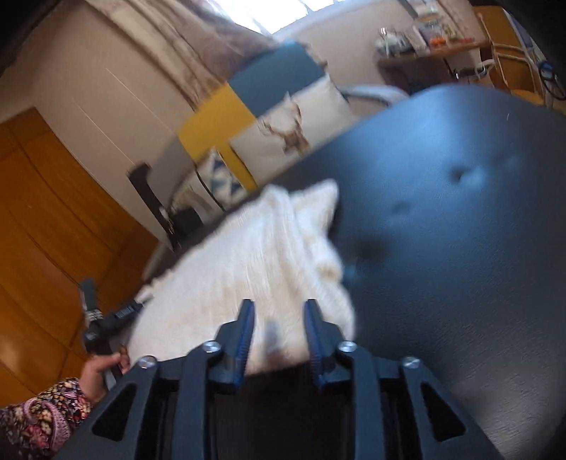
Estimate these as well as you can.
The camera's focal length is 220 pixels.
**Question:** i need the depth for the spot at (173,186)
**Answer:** 43.1 in

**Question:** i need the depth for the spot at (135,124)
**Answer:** 41.4 in

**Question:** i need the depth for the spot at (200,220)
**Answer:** 37.9 in

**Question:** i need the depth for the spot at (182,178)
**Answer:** 41.4 in

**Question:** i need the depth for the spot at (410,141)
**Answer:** 9.2 in

